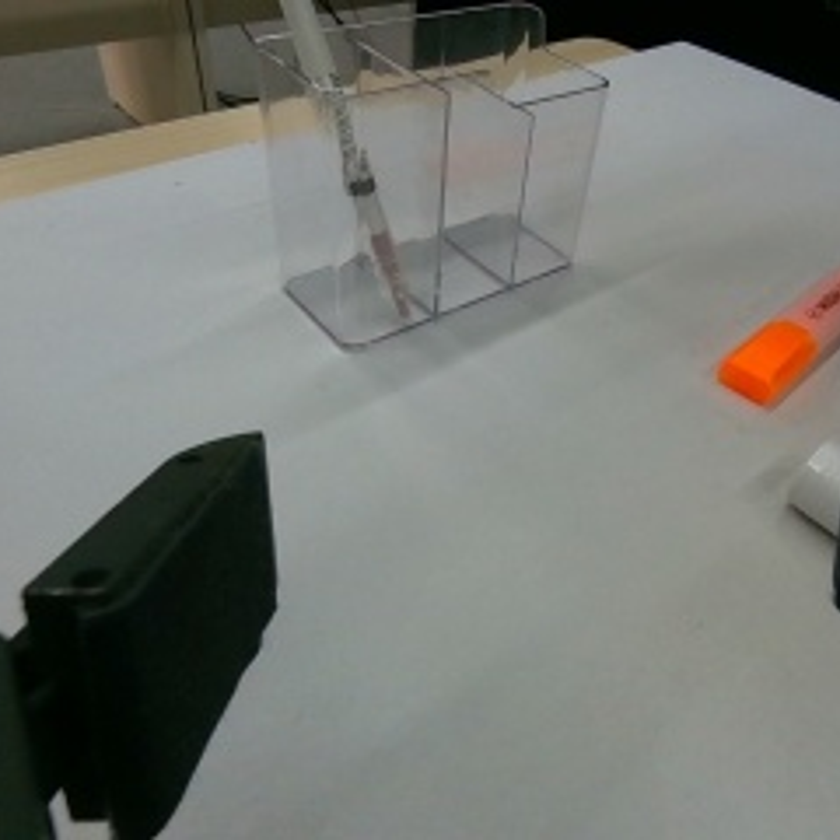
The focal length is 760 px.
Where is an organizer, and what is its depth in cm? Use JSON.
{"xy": [467, 113], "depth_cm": 26.5}
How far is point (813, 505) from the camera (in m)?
0.250
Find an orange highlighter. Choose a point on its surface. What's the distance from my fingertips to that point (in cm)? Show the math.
Where the fingertips would meet: pixel (561, 470), depth ≈ 11.4 cm
Orange highlighter: pixel (813, 323), depth ≈ 32.5 cm
Forward = object depth - fingertip depth = 32.5 - 11.4 = 21.1 cm
Right of the fingertips ≈ 12.6 cm
Down from the fingertips ≈ -4.9 cm
Straight-line distance = √(forward² + right² + down²) = √(21.1² + 12.6² + (-4.9)²) = 25.1 cm
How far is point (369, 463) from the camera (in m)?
0.262
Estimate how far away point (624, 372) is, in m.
0.313
